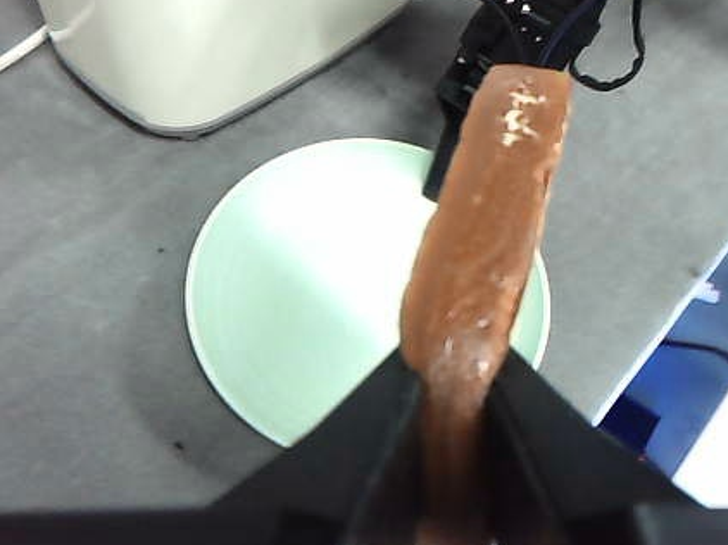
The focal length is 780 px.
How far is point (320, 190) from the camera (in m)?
0.489
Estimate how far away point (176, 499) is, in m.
0.387
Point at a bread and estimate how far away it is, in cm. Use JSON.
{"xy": [483, 216], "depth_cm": 11.5}
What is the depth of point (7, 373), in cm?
41.4
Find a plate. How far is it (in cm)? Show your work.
Position in the image: (302, 285)
Edges: (258, 430), (337, 140)
Span in the image = √((337 - 258)² + (430 - 140)²) = 301 px
Actual span ≈ 18.2 cm
Distance from the camera = focal length × actual span / span in the image = 780 × 18.2 / 301 = 47.2 cm
